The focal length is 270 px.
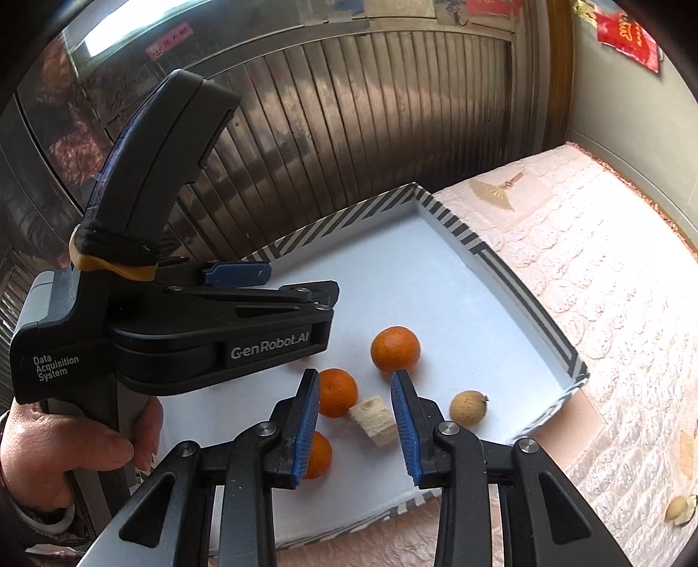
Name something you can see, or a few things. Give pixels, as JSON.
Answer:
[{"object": "pink label", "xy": [168, 41]}, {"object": "red hanging", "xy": [628, 32]}]

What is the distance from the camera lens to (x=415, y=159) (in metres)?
0.38

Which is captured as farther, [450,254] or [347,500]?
[450,254]

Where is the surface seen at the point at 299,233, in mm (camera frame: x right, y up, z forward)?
(-46, 67, 231)

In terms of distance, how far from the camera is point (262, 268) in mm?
195

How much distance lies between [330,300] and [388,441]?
0.306ft

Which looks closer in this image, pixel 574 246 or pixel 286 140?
pixel 574 246

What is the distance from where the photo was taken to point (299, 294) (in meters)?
0.12

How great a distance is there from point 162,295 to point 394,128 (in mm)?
372

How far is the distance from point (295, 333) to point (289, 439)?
0.04 metres

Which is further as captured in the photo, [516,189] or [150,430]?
[516,189]

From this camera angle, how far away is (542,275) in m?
0.20

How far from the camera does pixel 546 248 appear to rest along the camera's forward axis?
0.21 m

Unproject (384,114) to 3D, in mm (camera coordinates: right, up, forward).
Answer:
(45, 263, 292)

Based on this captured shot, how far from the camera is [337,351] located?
0.20 m

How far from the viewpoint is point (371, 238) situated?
0.26 metres

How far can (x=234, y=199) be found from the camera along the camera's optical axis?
0.930ft

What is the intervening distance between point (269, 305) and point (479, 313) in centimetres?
16.1
